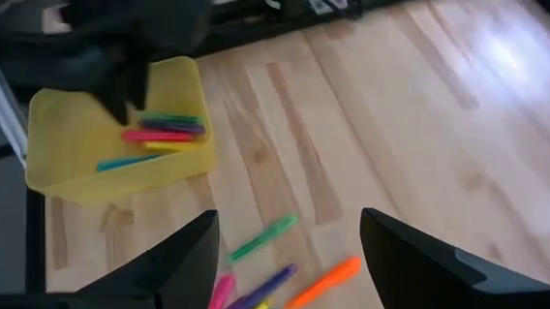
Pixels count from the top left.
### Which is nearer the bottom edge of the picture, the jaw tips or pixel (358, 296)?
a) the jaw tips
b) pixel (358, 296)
b

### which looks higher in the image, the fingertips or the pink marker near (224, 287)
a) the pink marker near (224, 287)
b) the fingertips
b

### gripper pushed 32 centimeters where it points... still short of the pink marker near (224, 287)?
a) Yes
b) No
b

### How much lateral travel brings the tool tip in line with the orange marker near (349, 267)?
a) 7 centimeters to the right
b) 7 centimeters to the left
a

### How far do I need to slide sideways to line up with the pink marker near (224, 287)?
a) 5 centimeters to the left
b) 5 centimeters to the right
a

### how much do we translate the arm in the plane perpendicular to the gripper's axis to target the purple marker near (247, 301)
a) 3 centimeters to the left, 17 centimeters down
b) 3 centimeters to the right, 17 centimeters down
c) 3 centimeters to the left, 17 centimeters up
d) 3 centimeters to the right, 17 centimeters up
a

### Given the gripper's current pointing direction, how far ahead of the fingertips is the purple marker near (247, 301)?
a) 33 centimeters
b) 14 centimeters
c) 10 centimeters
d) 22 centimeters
b

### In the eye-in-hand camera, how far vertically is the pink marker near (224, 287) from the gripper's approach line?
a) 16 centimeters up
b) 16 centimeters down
b

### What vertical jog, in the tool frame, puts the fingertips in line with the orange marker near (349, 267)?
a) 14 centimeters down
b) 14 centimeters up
a

